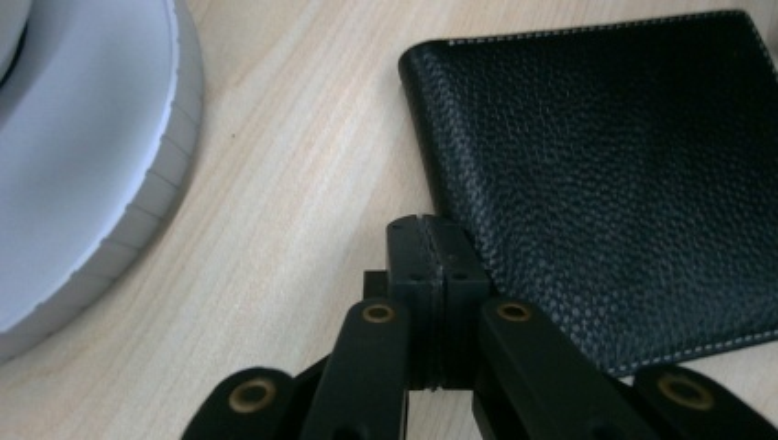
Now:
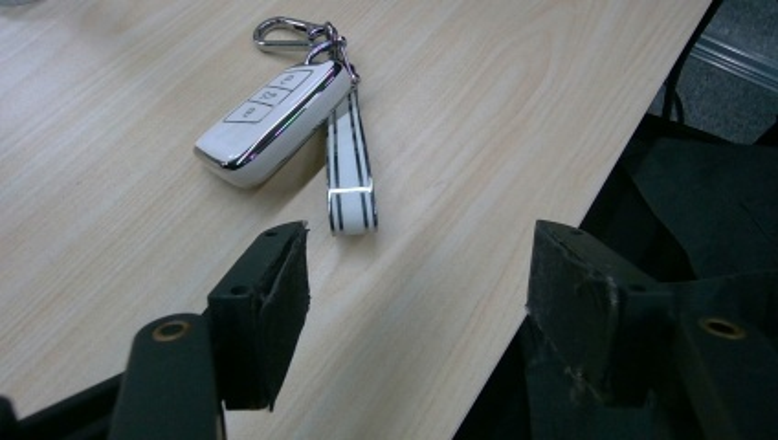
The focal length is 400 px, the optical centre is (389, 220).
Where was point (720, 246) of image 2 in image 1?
out of view
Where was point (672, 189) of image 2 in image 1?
out of view
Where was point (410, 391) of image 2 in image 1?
out of view
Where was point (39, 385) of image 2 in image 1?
out of view
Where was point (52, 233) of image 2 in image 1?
out of view
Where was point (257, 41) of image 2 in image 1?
out of view
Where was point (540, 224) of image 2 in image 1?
on the gripper
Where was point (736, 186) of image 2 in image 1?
out of view
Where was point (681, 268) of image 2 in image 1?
out of view
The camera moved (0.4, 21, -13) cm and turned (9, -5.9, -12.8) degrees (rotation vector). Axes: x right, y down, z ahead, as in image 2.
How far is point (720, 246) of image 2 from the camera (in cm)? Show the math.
Match in image 1: out of view, so can't triangulate
Depth ≈ 25.0 cm
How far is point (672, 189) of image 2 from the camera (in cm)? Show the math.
Match in image 1: out of view, so can't triangulate
Depth ≈ 27.0 cm
